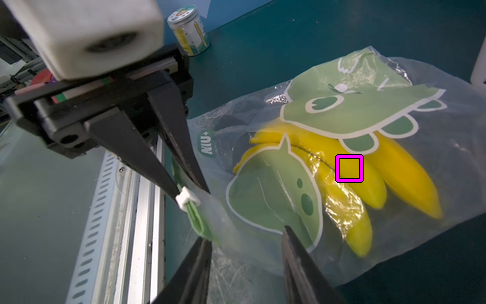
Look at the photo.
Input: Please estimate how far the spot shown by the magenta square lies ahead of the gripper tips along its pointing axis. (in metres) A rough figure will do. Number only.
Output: 0.05
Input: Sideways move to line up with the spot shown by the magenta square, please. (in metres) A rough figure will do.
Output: right: 0.08
